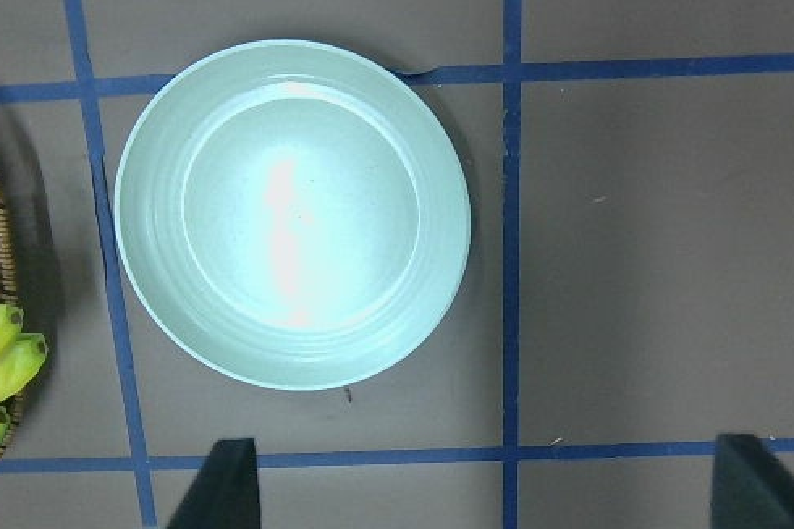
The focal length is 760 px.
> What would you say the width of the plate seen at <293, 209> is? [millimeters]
My estimate is 196 millimeters.
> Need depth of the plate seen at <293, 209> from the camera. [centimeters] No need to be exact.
I'd say 44 centimeters.
